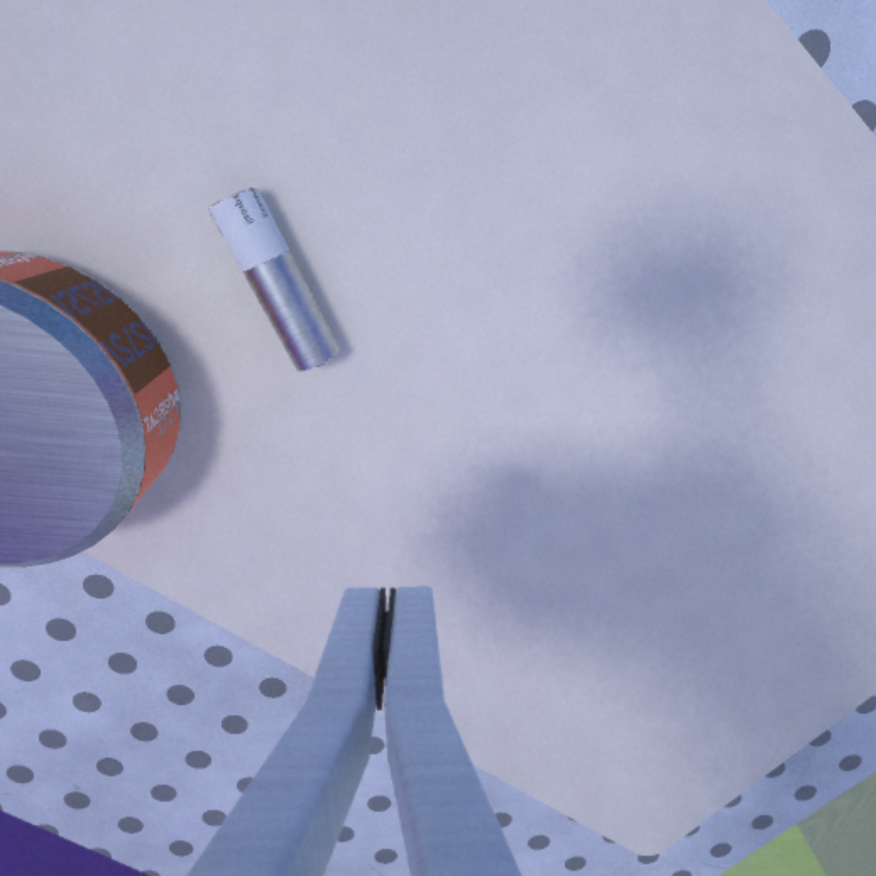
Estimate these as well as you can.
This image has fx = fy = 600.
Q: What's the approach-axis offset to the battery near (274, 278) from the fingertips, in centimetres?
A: 7.8 cm
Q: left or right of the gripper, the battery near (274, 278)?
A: left
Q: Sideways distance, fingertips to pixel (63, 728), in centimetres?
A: left: 14.0 cm
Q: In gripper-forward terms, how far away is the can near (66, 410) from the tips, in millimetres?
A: 55 mm
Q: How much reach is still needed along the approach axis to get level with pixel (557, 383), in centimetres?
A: 9.5 cm
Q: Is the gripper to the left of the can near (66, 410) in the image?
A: no
